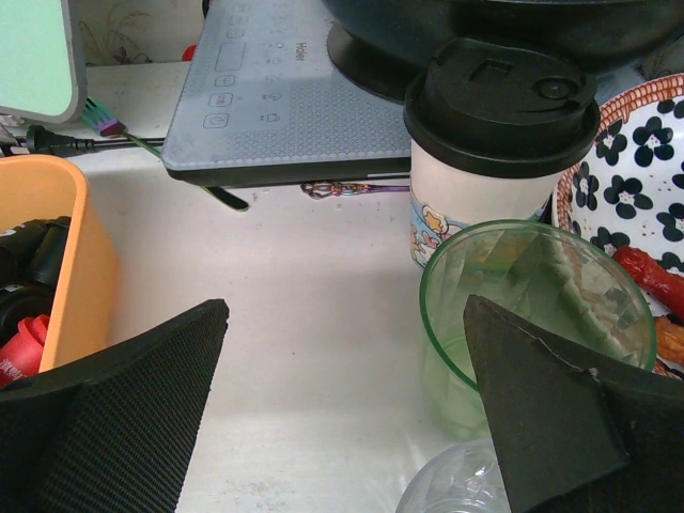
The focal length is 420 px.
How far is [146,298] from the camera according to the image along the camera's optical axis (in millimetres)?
268

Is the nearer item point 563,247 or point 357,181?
point 563,247

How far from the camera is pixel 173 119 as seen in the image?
0.299m

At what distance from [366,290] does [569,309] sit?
0.394 feet

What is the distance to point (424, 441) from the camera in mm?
213

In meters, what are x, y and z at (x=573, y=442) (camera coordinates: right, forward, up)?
(0.043, 0.078, -0.035)

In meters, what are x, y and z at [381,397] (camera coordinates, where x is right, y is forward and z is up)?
(0.019, 0.227, -0.075)

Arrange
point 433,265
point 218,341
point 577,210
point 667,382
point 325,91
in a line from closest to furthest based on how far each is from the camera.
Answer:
point 667,382, point 218,341, point 433,265, point 577,210, point 325,91

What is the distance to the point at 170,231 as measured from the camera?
0.989 feet

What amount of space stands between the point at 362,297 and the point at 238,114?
159 millimetres

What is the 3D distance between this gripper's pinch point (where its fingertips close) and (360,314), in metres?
0.111

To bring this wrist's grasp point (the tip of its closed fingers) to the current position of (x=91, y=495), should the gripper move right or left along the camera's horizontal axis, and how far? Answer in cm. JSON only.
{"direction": "left", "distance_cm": 4.0}

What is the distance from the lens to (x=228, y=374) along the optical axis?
0.236m

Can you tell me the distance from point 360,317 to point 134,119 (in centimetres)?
29.3

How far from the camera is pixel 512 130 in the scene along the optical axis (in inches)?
6.63

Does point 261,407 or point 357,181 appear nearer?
point 261,407

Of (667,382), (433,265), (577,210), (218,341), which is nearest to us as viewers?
(667,382)

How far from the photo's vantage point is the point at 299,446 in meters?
0.213

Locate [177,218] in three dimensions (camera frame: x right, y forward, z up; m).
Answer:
(-0.123, 0.309, 0.030)

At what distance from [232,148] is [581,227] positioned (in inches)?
8.61

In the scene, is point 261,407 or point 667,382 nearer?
point 667,382

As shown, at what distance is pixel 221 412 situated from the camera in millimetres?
224

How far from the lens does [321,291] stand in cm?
26.8

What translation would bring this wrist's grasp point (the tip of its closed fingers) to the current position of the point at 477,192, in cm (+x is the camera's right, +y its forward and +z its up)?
(6.6, 4.3, 4.8)

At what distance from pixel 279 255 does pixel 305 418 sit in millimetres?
110

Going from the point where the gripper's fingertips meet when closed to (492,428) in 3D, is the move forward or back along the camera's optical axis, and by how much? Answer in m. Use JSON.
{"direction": "back", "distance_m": 0.026}

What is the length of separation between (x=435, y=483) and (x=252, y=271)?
6.47 inches
